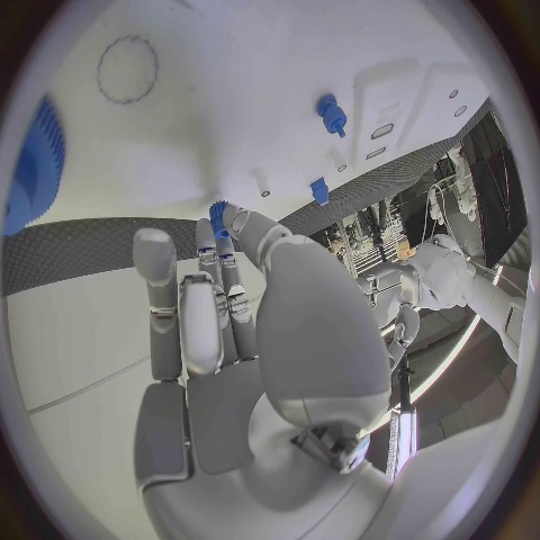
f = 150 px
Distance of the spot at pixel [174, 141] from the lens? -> Roughly 61 millimetres.
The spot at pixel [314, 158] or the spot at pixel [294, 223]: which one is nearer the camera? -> The spot at pixel [314, 158].
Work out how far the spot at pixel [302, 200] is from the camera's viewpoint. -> Roughly 222 millimetres.
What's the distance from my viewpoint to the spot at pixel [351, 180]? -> Roughly 208 millimetres.
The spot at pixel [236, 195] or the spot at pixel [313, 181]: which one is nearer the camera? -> The spot at pixel [236, 195].
